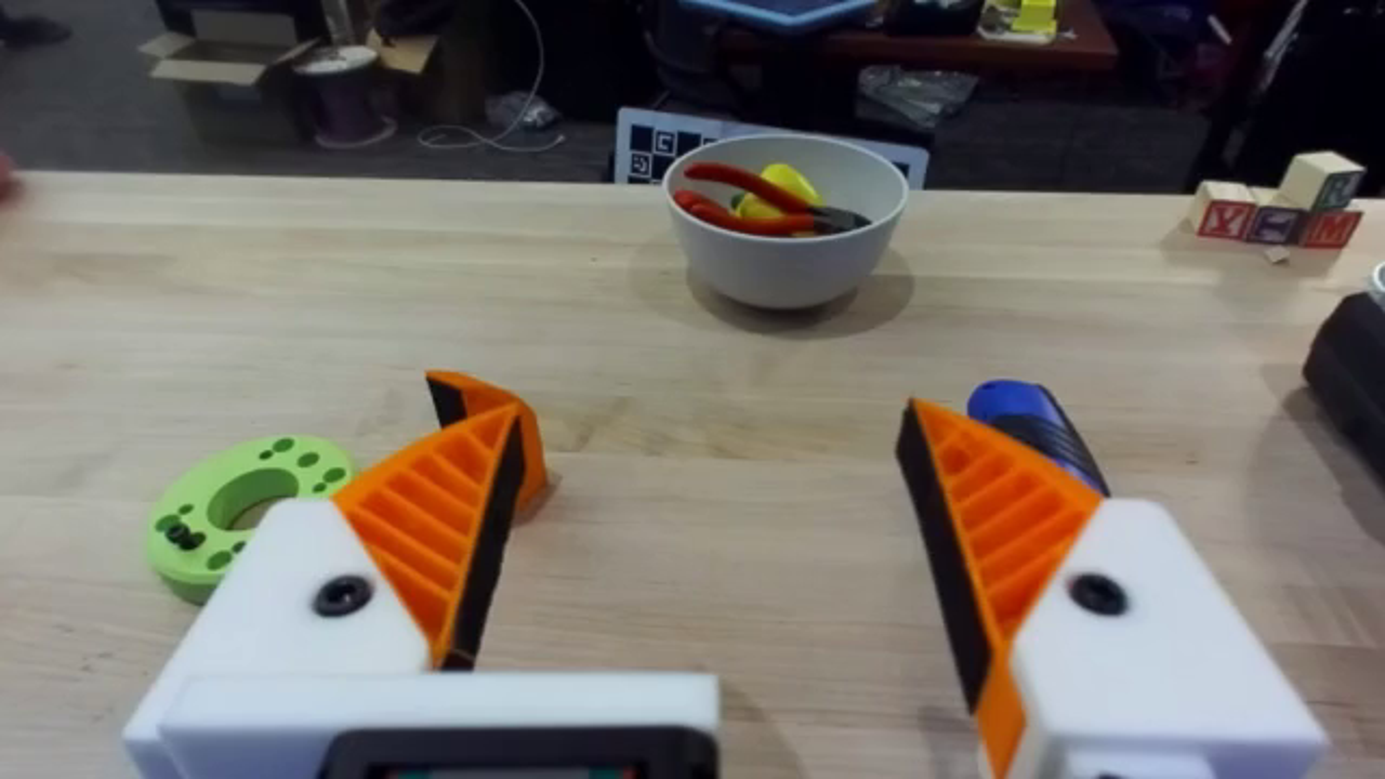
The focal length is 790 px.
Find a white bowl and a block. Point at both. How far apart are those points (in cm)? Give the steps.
White bowl: pixel (771, 271), depth ≈ 45.3 cm
Block: pixel (1321, 182), depth ≈ 52.6 cm
Difference across the image ≈ 37.9 cm
Depth difference = 52.6 - 45.3 = 7.3 cm
Total distance = sqrt(difference across the image^2 + depth difference^2) = sqrt(37.9^2 + 7.3^2) = 38.6 cm
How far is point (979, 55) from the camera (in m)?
1.271
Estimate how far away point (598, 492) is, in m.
0.385
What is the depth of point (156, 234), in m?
0.592
